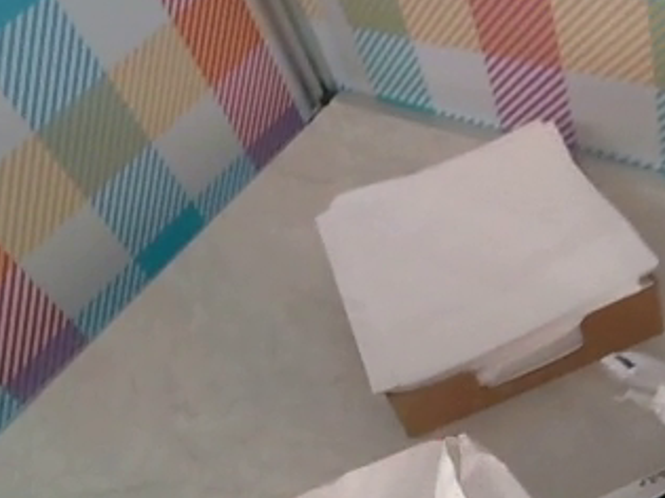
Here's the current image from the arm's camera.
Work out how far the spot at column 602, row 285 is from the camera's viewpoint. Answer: 0.562 metres
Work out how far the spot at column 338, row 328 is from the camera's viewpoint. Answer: 0.710 metres
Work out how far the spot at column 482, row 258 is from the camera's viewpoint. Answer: 0.620 metres
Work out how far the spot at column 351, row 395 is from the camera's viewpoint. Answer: 0.655 metres
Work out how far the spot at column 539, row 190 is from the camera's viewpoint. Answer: 0.645 metres
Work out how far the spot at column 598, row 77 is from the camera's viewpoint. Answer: 0.687 metres
